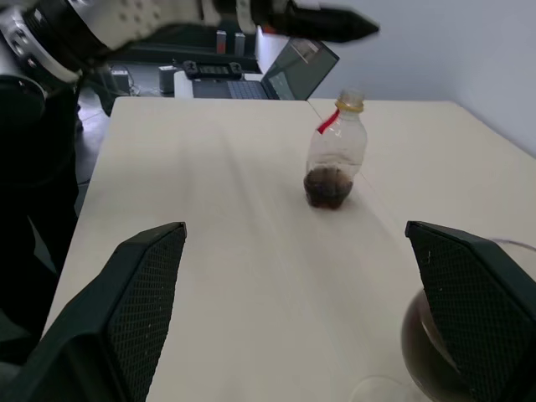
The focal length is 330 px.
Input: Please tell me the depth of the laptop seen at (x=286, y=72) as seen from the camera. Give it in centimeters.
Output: 101.1 centimeters
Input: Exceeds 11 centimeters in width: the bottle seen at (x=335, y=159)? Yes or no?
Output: No
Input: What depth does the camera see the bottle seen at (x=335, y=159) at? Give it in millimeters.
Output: 394 millimeters
